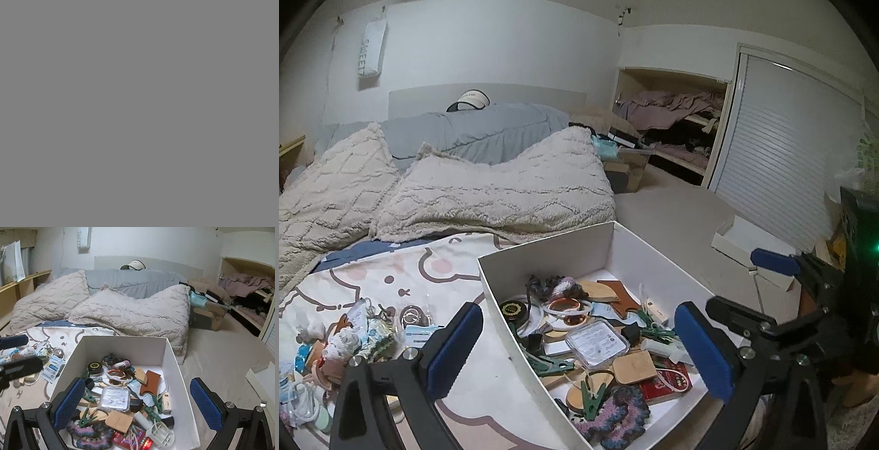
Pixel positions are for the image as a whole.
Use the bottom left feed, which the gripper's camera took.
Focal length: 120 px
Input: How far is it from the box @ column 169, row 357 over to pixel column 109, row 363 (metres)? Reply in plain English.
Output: The direct distance between the box @ column 169, row 357 and pixel column 109, row 363 works out to 0.174 metres.
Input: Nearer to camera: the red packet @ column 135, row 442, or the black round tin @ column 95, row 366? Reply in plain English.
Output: Of the red packet @ column 135, row 442 and the black round tin @ column 95, row 366, nearest the camera position is the red packet.
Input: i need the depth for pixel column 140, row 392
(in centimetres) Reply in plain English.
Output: The camera sees pixel column 140, row 392 at a depth of 29.4 centimetres.
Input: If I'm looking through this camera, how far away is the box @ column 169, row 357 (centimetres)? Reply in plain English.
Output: Relative to the camera, the box @ column 169, row 357 sits at a depth of 33.6 centimetres.
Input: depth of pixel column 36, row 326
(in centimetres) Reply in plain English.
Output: The camera sees pixel column 36, row 326 at a depth of 59.2 centimetres.
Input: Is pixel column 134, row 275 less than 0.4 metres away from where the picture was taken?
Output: No
